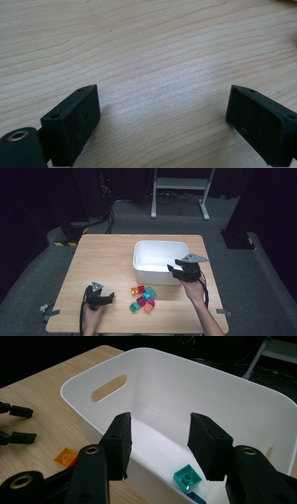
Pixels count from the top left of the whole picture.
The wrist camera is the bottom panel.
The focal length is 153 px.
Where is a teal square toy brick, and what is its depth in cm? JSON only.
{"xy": [188, 478], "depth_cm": 24.6}
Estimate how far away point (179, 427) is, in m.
0.33
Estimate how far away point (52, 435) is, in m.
0.33
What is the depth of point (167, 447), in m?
0.30
